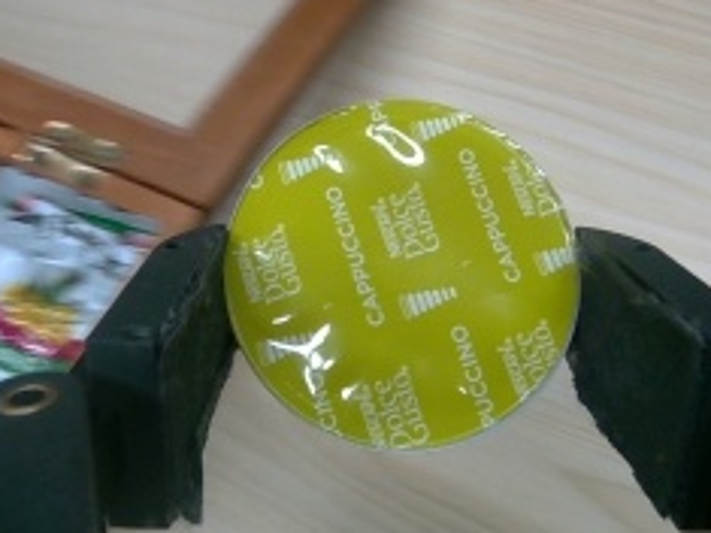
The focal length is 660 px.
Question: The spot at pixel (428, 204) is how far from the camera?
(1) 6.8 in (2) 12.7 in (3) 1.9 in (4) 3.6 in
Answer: 4

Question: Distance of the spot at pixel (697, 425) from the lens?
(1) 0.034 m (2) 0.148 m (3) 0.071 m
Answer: 3

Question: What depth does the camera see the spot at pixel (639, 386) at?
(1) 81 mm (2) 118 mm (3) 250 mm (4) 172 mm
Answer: 1

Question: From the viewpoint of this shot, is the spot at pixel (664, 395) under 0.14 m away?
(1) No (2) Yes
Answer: 2

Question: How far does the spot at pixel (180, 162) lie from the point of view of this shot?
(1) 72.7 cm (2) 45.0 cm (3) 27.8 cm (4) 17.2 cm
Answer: 4

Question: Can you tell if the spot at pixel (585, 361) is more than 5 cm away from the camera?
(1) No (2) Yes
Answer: 2

